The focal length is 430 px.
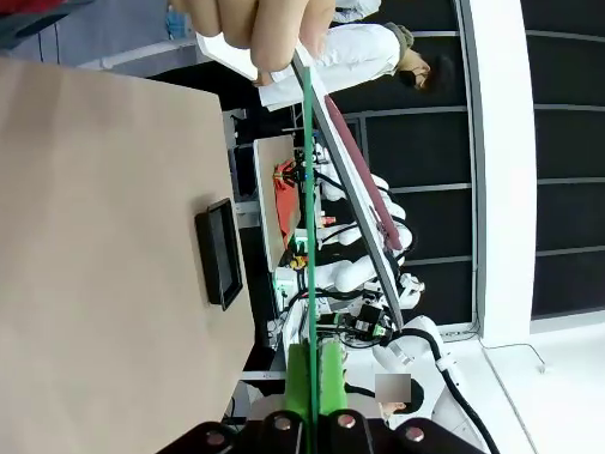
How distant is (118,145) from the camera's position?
19.05 inches

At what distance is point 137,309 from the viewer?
496 millimetres

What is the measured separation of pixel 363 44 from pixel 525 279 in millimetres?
3321

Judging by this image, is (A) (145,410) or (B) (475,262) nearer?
(A) (145,410)

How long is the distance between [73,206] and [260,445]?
0.37m

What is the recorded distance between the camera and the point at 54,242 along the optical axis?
13.89 inches

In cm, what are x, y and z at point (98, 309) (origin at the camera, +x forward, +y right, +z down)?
(41.4, -21.4, 8.4)

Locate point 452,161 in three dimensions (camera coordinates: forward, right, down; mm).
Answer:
(4395, 1584, -714)

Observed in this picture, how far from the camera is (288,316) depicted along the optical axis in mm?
2128

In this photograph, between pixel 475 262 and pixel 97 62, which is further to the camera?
pixel 475 262

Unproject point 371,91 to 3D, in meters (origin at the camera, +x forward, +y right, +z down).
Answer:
(4.288, 0.705, -1.399)

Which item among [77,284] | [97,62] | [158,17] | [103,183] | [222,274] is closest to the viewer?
[77,284]

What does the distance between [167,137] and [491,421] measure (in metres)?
3.83

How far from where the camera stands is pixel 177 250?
64.2 centimetres

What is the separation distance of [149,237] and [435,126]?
4.23 metres

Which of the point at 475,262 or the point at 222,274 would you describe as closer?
the point at 222,274

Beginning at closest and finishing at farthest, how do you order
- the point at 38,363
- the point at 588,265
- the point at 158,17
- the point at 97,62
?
the point at 38,363 < the point at 97,62 < the point at 158,17 < the point at 588,265

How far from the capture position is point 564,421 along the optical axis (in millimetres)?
3116

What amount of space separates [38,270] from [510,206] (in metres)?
4.52

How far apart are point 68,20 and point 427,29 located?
354.4 cm

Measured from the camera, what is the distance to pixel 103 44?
1945 millimetres

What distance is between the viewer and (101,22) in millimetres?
1904

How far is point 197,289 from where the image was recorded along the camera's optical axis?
0.70m
